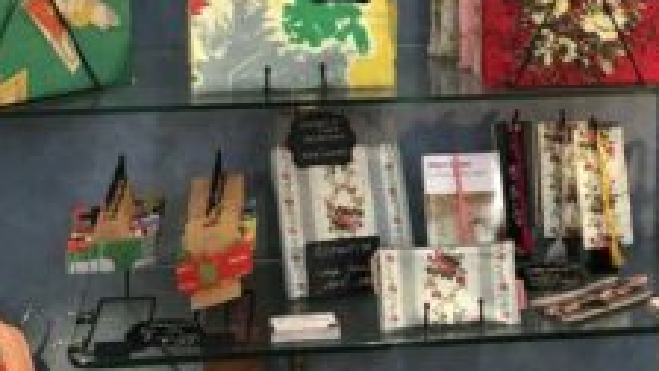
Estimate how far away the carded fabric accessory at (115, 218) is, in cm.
206.6
